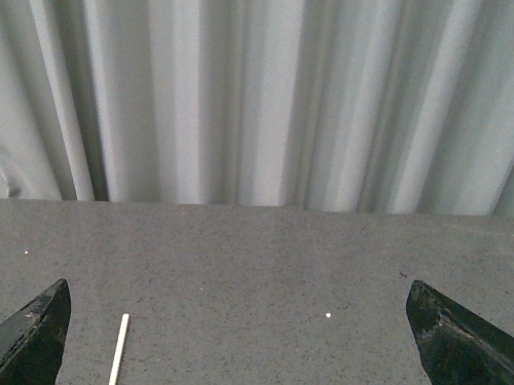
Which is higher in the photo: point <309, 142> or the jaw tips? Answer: Point <309, 142>.
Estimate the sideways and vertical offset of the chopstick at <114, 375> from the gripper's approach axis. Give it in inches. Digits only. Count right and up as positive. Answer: [-3.5, -11.2]
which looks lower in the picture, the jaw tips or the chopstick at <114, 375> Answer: The chopstick at <114, 375>.
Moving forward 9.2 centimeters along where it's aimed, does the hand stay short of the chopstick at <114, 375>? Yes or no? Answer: Yes.
